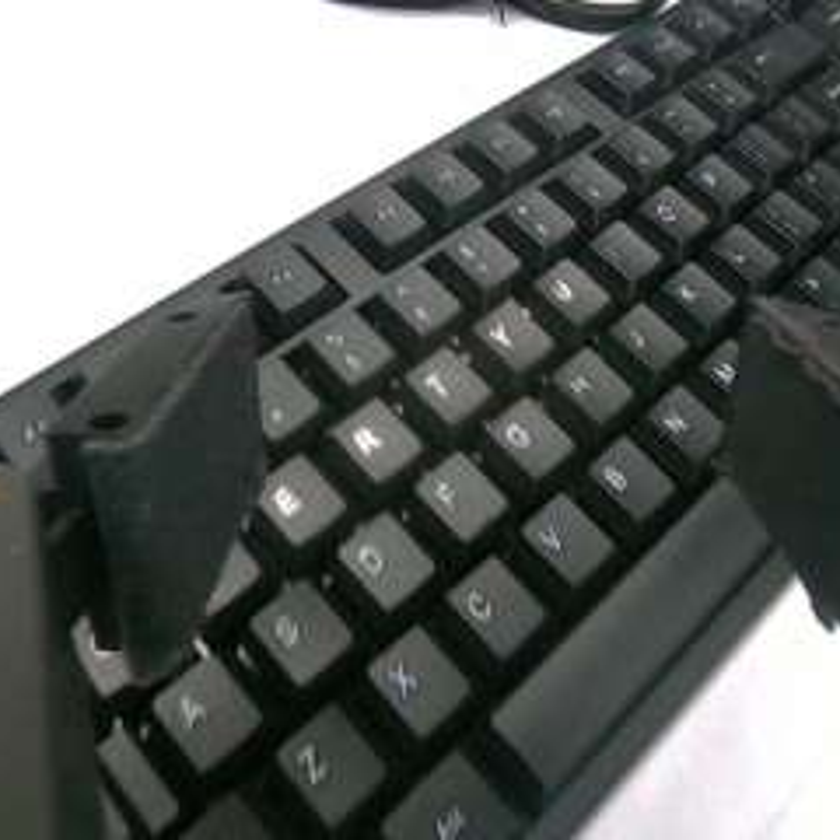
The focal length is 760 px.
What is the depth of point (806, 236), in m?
0.185
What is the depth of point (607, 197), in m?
0.181
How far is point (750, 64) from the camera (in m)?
0.213
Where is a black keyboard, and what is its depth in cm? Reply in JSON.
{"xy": [502, 568], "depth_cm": 13.8}
